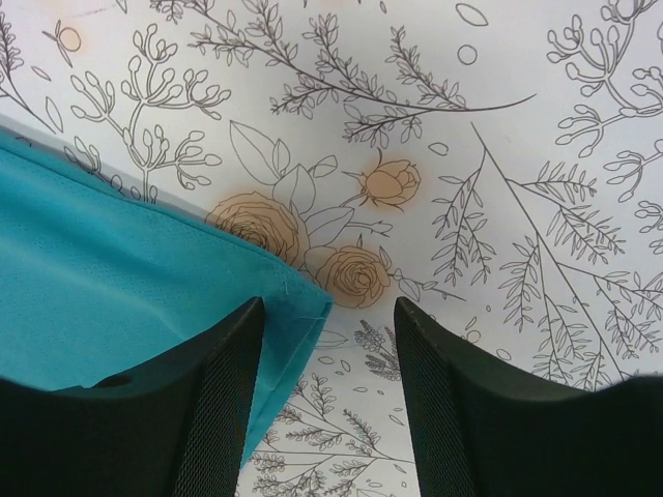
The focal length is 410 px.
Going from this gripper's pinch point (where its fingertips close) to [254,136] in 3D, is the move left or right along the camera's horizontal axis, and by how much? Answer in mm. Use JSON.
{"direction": "left", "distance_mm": 26}

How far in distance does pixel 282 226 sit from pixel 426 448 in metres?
0.09

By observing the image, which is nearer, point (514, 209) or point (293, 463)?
point (514, 209)

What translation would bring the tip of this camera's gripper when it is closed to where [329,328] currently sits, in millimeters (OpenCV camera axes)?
(1, 12, 19)

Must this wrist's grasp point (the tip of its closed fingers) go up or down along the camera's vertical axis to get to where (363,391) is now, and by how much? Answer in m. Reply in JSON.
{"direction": "down", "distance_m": 0.042}

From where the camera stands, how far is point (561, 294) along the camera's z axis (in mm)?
160

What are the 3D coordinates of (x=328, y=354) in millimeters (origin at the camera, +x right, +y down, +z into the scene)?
(-1, 43, 173)

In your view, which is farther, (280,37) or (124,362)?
(124,362)

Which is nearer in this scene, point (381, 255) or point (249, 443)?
point (381, 255)

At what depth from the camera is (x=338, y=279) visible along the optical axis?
0.16 metres

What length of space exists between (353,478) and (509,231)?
14.0 cm

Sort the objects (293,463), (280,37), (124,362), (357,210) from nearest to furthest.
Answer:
(280,37)
(357,210)
(124,362)
(293,463)

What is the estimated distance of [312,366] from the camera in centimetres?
17.6

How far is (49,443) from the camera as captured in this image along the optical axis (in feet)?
0.14

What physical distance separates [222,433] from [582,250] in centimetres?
14.1

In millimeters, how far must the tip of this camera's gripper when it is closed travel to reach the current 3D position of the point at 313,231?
28

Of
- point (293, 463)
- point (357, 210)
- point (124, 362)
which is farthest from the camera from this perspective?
point (293, 463)

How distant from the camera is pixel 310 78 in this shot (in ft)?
0.44

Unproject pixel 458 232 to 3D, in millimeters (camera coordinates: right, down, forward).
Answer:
(47, -8, 152)

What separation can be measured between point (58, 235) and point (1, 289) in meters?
0.04

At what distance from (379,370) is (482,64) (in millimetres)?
123

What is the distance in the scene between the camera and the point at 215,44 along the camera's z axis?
0.429 feet

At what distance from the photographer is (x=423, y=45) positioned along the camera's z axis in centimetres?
12.9

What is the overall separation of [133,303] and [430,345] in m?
0.12

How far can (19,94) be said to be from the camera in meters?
0.14

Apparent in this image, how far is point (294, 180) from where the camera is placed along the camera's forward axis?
14.6cm

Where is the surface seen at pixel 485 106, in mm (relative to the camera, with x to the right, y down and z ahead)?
(51, -49, 136)
